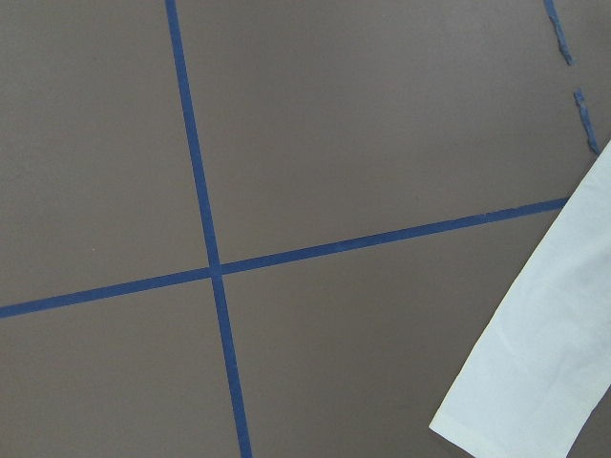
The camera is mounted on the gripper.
Input: Can you tell how far the point at 606,381 is from the camera?
a. 93 millimeters
b. 420 millimeters
c. 44 millimeters
d. 198 millimeters
Output: b
Input: Let me know the depth of the point at 311,310.
a. 724 millimeters
b. 1256 millimeters
c. 2180 millimeters
d. 417 millimeters
Output: d
Input: Is the point at 506,408 at less than 500 millimeters from the camera?
a. Yes
b. No
Output: a
Input: Estimate depth: the point at 537,188.
a. 449 millimeters
b. 880 millimeters
c. 3392 millimeters
d. 1728 millimeters
Output: a
